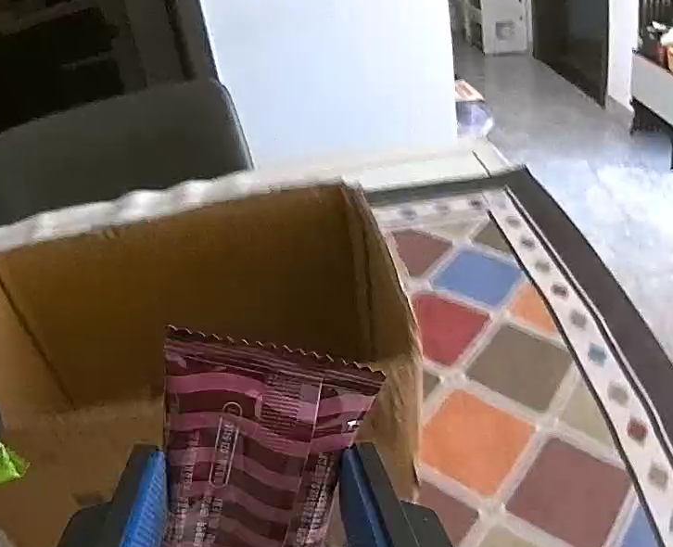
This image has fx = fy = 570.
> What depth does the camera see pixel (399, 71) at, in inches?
55.5 inches
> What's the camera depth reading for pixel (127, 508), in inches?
3.5 inches
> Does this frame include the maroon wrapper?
yes
